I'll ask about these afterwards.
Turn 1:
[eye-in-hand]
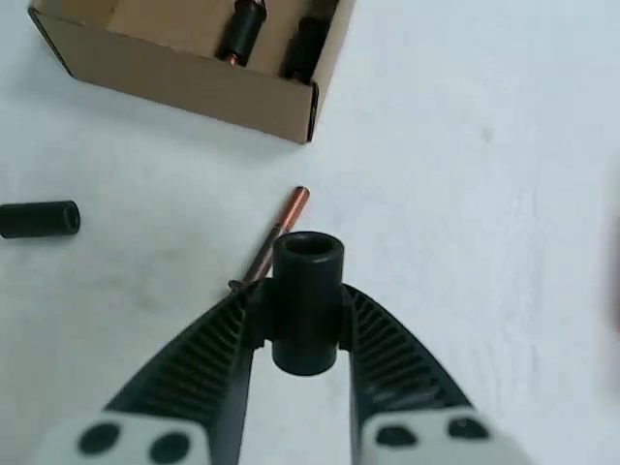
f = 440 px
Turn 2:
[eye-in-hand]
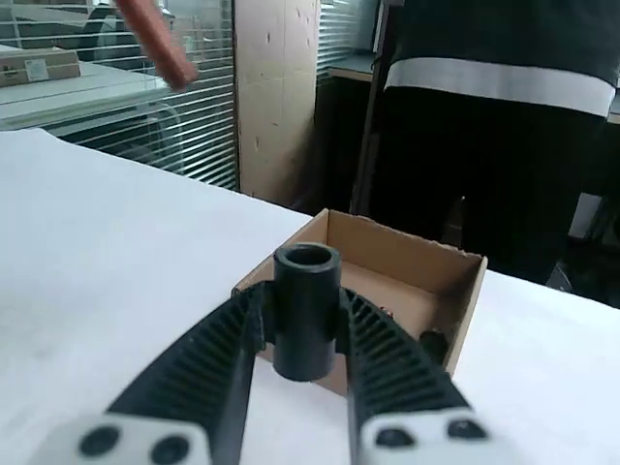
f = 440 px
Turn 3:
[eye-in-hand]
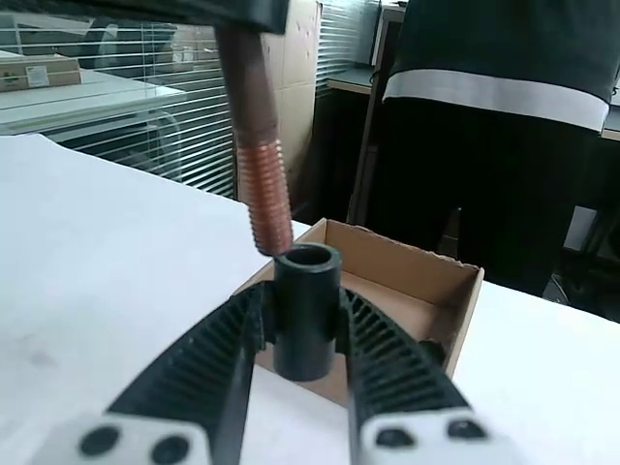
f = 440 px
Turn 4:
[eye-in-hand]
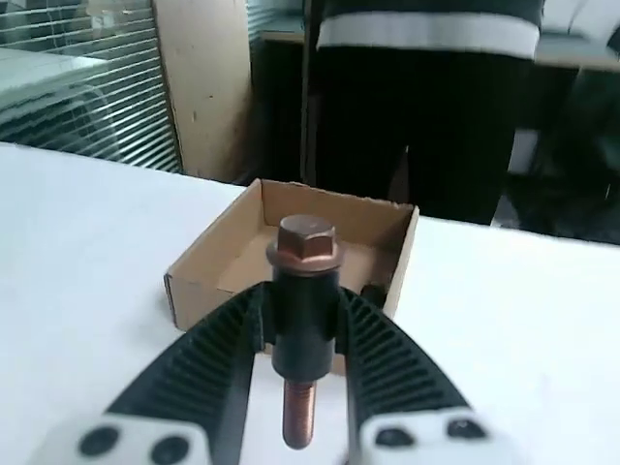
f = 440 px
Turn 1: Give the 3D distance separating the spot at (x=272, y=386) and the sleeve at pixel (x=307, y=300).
11.0 cm
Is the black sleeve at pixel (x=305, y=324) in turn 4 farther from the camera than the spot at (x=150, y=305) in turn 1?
No
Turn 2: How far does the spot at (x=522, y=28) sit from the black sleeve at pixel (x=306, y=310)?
66.9 cm
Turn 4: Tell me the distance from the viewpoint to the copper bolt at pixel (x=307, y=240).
11.7 cm
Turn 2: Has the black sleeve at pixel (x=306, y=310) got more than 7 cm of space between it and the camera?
Yes
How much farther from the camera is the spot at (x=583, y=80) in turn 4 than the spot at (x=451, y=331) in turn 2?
106.1 cm
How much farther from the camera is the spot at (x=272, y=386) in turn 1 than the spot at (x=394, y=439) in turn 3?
14.1 cm
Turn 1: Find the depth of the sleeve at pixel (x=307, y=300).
12.2 cm
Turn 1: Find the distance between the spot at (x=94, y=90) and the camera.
26.2 cm
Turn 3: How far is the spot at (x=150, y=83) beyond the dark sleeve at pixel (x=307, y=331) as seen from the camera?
87.5 cm
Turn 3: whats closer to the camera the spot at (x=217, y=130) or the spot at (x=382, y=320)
The spot at (x=382, y=320)
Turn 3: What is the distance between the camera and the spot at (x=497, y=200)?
76.7 cm
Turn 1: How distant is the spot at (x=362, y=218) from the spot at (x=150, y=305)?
12.3 cm
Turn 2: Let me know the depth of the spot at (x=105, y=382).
28.5 cm
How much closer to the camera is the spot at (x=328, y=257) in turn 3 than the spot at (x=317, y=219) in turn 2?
27.1 cm
